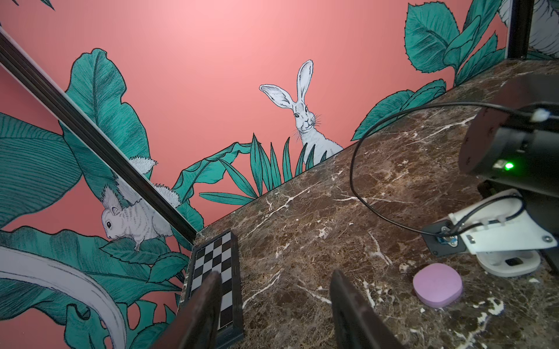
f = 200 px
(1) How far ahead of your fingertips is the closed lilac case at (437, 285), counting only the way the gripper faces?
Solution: approx. 4.2 inches
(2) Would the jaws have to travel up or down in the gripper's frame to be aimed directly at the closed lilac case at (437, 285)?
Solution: down
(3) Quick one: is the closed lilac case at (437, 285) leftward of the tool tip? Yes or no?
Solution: no
